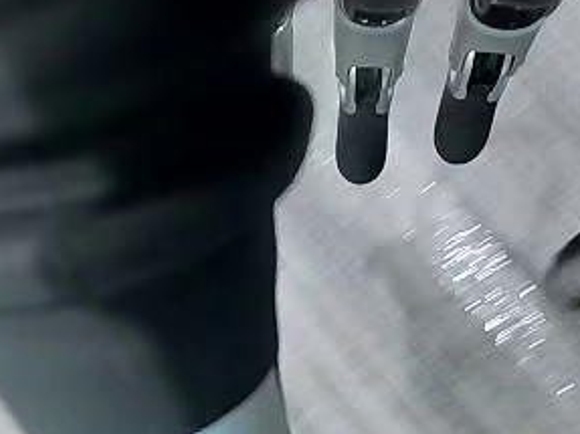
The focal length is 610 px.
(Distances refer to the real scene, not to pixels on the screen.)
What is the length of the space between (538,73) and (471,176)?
0.103m

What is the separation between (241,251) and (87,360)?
0.019 m

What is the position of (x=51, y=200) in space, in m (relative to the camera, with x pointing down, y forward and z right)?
(-0.001, 0.051, -0.019)

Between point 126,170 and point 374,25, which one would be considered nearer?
point 126,170

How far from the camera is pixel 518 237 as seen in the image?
53.2cm

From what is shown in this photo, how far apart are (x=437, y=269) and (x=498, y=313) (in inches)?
2.61

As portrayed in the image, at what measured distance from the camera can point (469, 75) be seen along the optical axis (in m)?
0.158

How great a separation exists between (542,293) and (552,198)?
8.3cm

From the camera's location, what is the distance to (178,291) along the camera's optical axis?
5.8cm

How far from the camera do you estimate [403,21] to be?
0.133 metres

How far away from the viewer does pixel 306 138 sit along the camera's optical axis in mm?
64

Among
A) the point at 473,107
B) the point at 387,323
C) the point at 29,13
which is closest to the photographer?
the point at 29,13

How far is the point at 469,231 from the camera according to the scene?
21.42 inches

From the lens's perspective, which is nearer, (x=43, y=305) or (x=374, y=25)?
(x=43, y=305)

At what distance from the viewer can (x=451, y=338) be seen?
1.790 feet

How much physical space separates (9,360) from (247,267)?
2.5 cm

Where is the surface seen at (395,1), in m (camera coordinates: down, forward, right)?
(-0.036, 0.105, 0.018)

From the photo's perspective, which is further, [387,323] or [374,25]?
[387,323]

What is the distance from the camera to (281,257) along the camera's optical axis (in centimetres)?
59.1

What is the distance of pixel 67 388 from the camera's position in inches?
2.51

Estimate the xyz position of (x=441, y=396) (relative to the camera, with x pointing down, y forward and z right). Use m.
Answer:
(0.165, 0.543, 0.139)

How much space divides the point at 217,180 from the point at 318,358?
0.545 m

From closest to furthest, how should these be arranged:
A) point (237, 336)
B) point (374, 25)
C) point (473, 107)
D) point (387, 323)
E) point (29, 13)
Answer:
point (29, 13), point (237, 336), point (374, 25), point (473, 107), point (387, 323)
